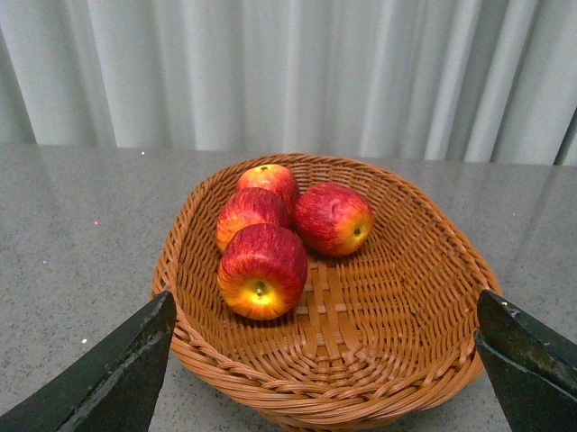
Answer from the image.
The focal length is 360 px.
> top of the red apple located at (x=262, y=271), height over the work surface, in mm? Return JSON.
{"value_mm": 83}
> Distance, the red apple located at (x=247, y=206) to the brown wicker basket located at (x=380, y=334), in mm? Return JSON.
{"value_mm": 148}
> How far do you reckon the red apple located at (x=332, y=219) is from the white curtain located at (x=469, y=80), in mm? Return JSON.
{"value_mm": 459}
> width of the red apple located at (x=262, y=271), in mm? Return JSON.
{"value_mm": 63}
